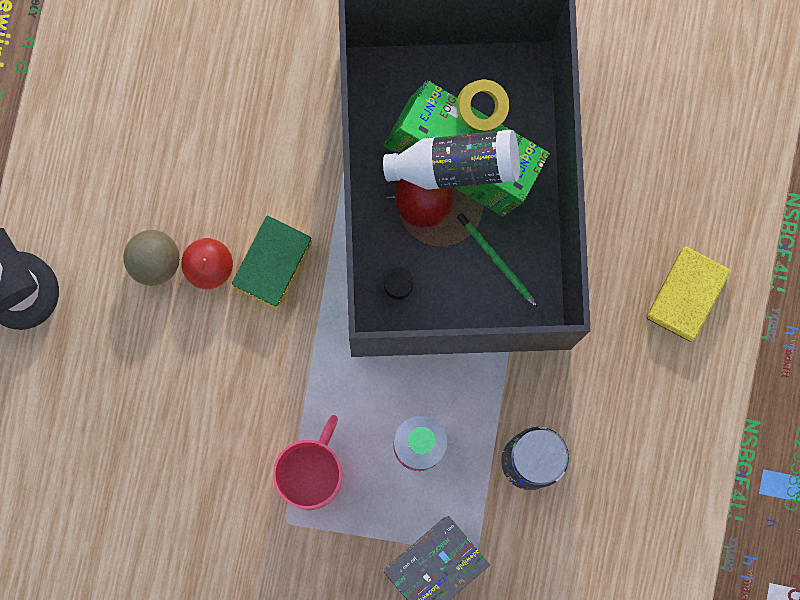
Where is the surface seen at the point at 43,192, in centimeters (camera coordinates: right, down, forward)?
(-42.5, -12.8, 239.0)

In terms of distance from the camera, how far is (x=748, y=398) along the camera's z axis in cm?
237.3

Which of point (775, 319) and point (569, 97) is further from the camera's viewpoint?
point (775, 319)

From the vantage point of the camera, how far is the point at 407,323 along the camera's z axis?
7.790 feet

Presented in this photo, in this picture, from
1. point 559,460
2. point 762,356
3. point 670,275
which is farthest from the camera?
point 762,356

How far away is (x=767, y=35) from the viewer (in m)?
2.42

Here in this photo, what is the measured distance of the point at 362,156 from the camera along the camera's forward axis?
239.7 centimetres

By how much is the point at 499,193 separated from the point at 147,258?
41.3 cm

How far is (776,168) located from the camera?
240.6 centimetres

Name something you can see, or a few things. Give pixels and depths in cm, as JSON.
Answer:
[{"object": "jar", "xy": [535, 458], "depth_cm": 221.3}]

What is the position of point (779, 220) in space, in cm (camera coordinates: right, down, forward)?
(45.4, -9.5, 239.8)

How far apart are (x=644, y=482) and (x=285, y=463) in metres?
0.42

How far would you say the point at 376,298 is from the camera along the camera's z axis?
93.60 inches

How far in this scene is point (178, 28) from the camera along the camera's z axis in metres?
2.42

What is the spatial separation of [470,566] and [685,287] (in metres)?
0.43

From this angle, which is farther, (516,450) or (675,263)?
(675,263)

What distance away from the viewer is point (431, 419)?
7.420 ft

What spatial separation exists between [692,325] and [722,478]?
0.604 feet
